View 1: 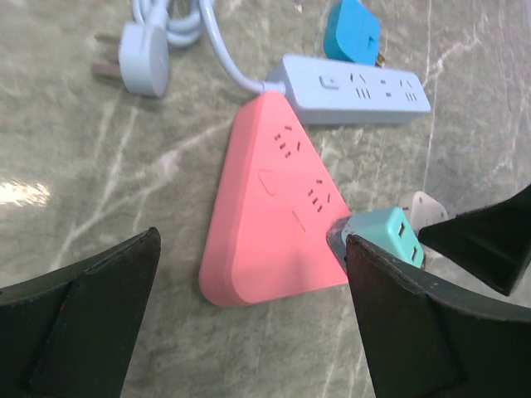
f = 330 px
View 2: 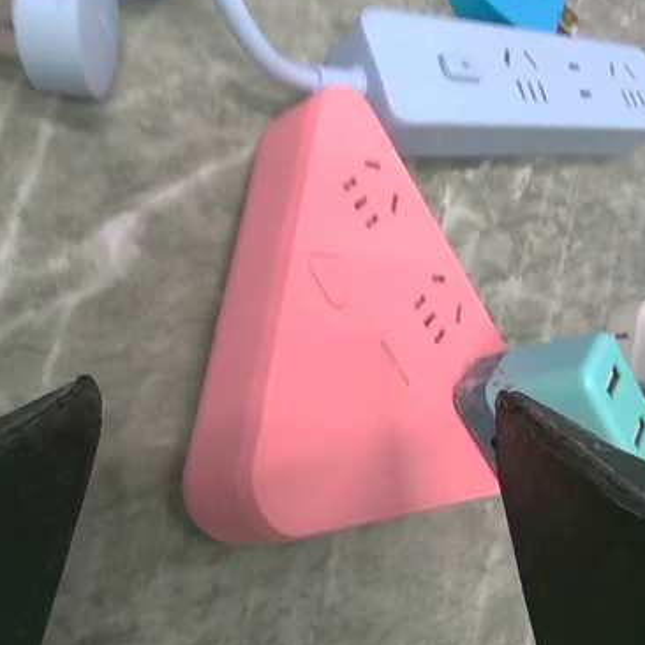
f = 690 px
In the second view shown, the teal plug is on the right.
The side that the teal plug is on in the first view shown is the right.
